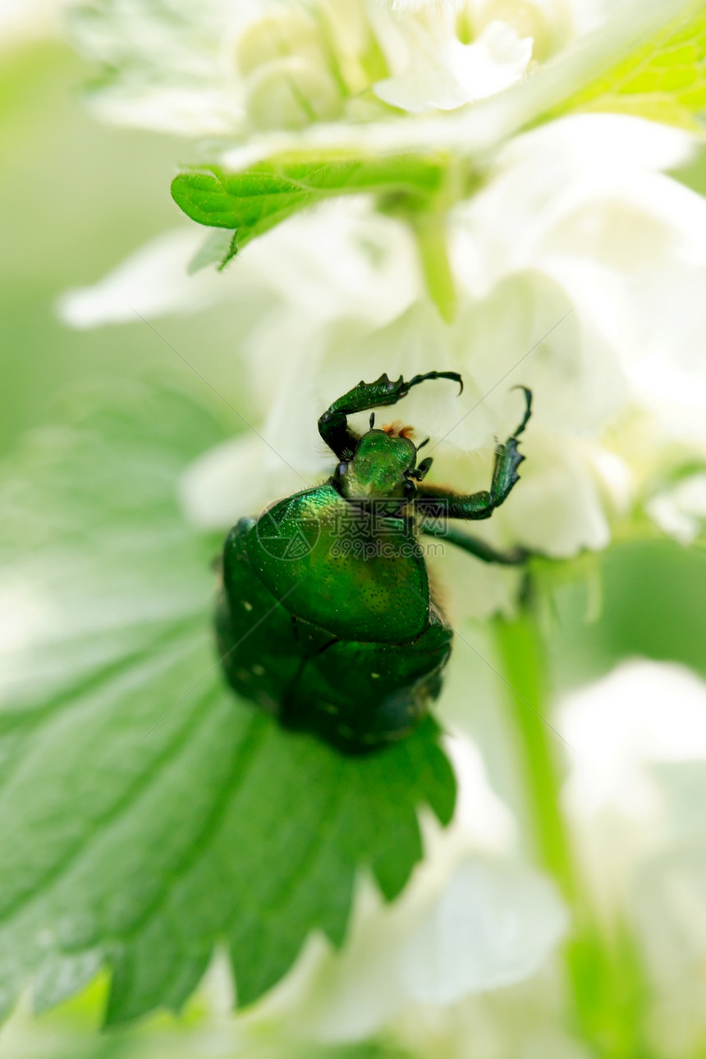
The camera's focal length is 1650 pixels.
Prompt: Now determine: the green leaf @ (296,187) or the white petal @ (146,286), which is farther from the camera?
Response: That would be the white petal.

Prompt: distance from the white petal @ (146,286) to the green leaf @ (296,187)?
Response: Estimated: 0.023 m.

